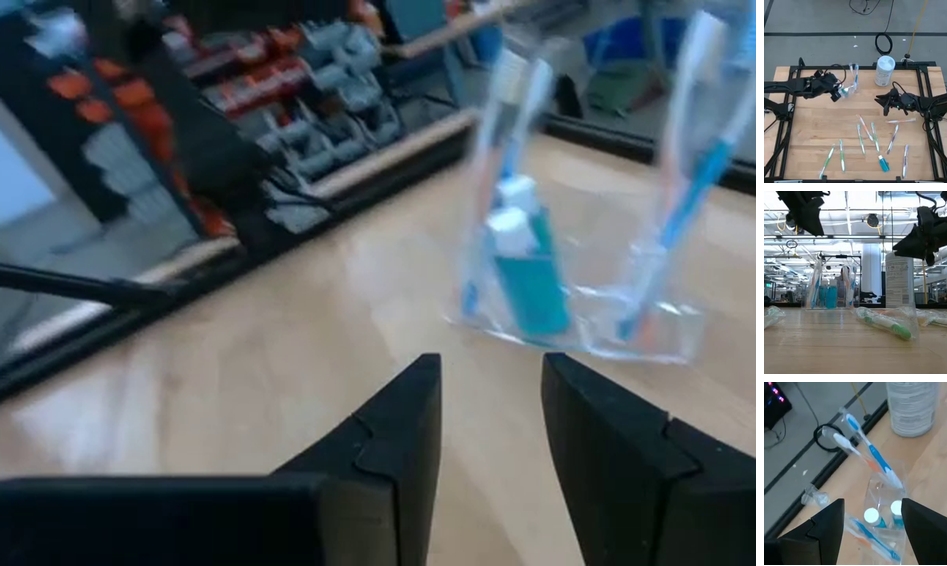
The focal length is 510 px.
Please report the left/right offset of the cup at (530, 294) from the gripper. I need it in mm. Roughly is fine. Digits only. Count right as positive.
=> 45
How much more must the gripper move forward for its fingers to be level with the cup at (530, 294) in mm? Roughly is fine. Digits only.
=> 210
